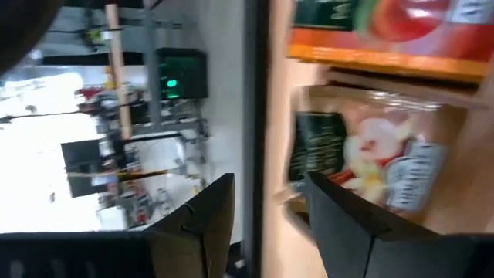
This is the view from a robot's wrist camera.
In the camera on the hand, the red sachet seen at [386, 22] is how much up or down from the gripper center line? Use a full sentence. For the arm to point straight at the red sachet seen at [386, 22], its up/down shift in the gripper's own frame is 6.5cm up.
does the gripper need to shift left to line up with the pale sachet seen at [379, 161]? No
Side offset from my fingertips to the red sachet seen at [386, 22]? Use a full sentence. To be in line with the red sachet seen at [386, 22], the fingertips should slide 3.8cm to the right.
